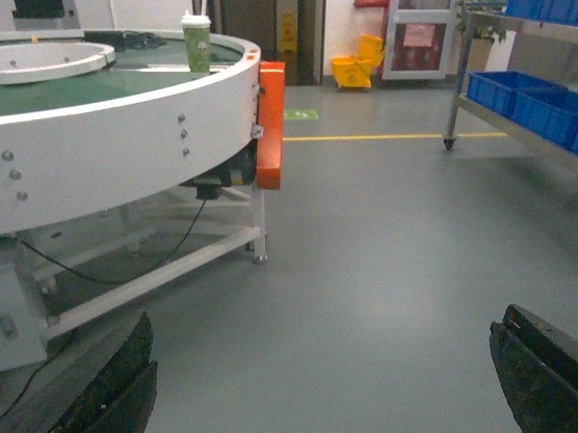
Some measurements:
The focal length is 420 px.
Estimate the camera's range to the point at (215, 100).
Maybe 1152 mm.

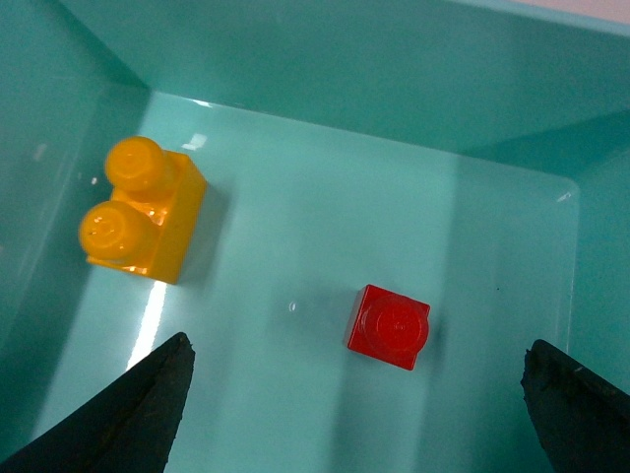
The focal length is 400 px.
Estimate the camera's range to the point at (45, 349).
Maybe 214 mm.

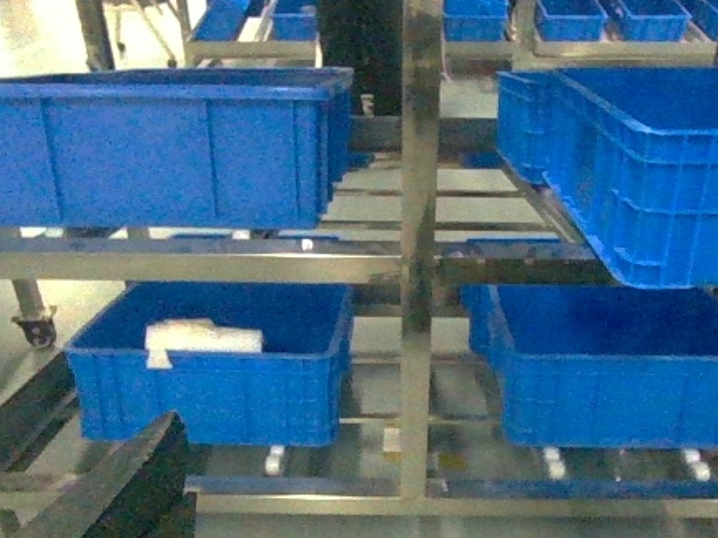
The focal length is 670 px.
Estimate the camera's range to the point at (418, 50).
Maybe 650 mm.

